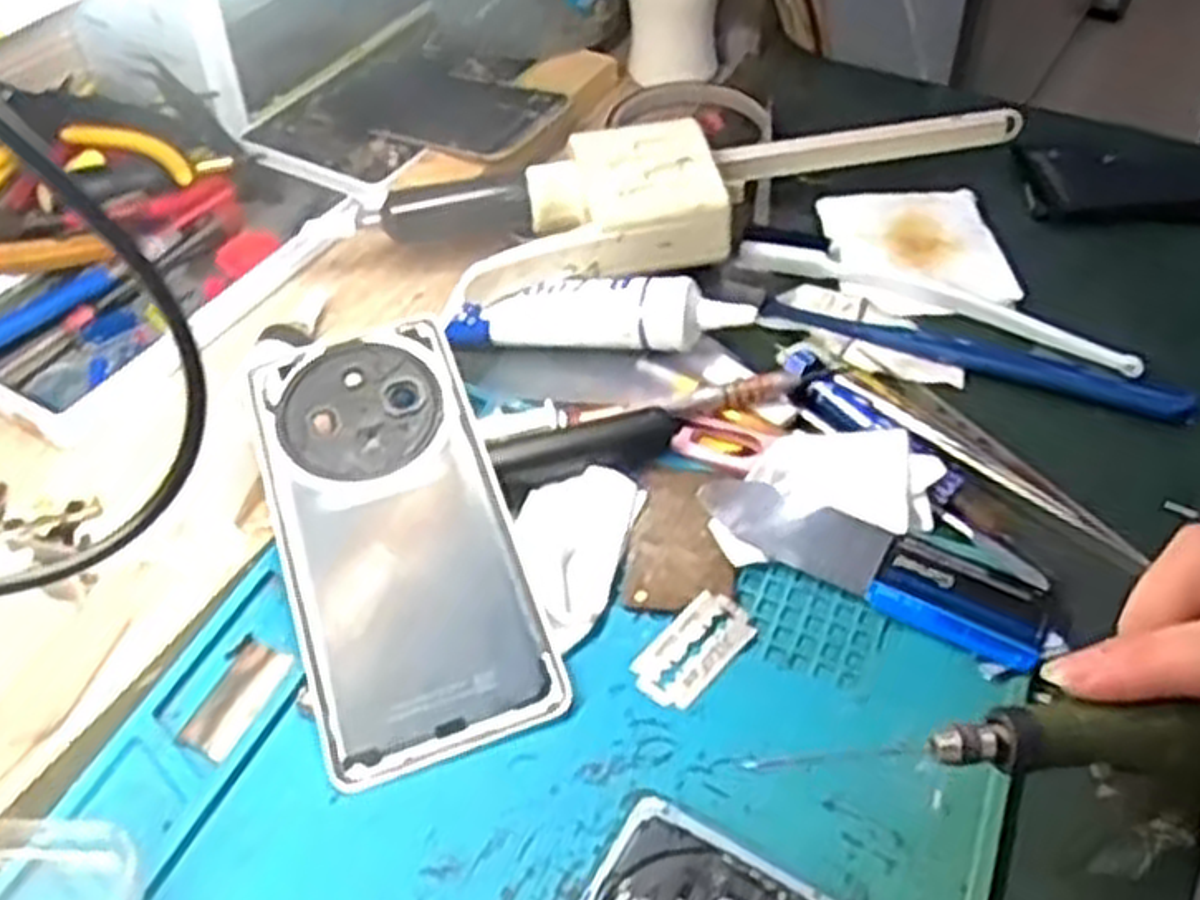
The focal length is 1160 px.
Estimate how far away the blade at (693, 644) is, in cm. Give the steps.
Edge pixels: (738, 605), (647, 698)
Actual size ≈ 4.2 cm
Size in pixels = √((738 - 647)² + (698 - 605)²) = 130 px
Distance from the camera = focal length × actual size / size in pixels = 1160 × 4.2 / 130 = 37.5 cm
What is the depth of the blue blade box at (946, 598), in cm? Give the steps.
Edge pixels: (881, 562), (1047, 642)
Actual size ≈ 6.0 cm
Size in pixels = √((1047 - 881)² + (642 - 562)²) = 184 px
Distance from the camera = focal length × actual size / size in pixels = 1160 × 6.0 / 184 = 37.8 cm
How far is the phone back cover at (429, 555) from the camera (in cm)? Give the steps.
Edge pixels: (315, 344), (463, 754)
Actual size ≈ 14.9 cm
Size in pixels = √((463 - 315)² + (754 - 344)²) = 436 px
Distance from the camera = focal length × actual size / size in pixels = 1160 × 14.9 / 436 = 39.6 cm
